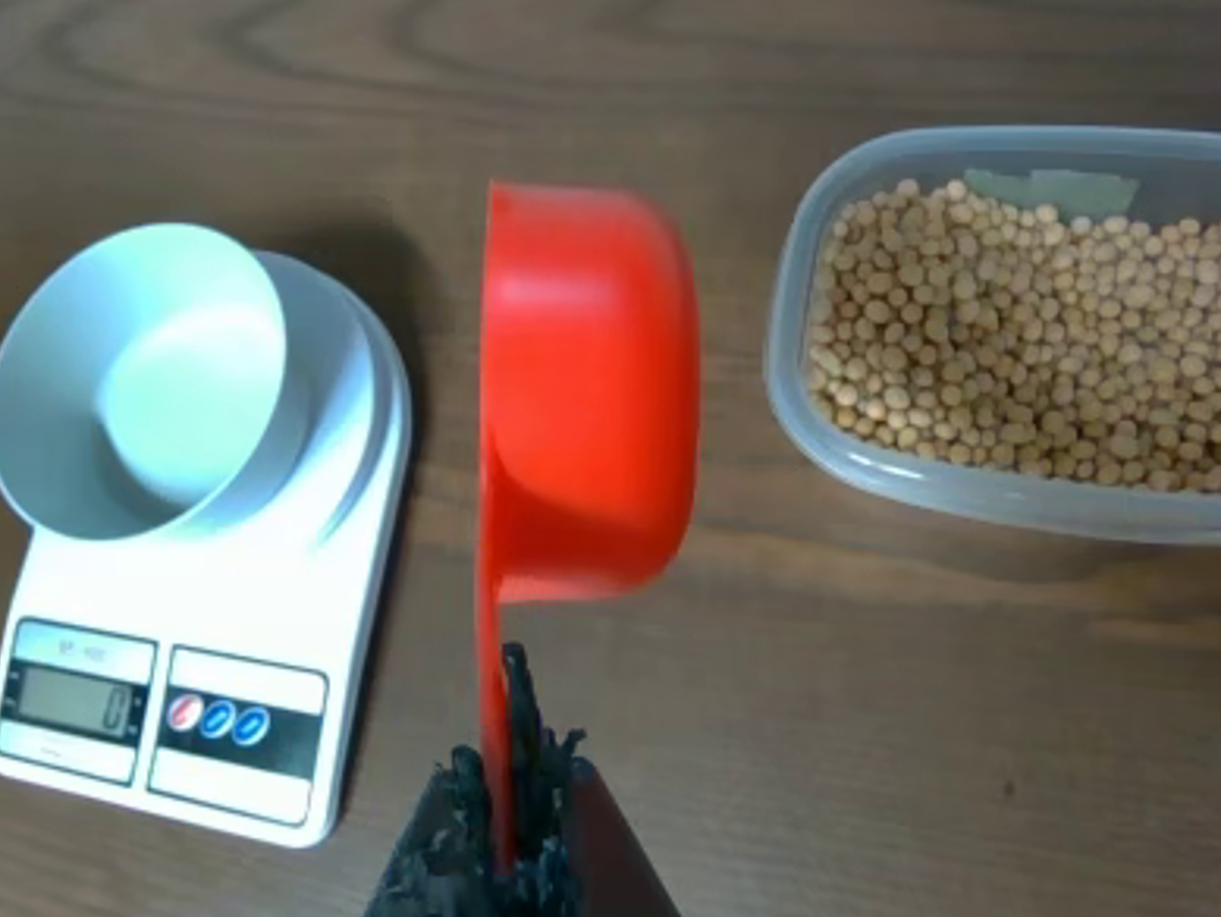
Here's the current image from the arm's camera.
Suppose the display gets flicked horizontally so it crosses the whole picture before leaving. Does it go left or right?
Right.
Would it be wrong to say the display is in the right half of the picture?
Yes.
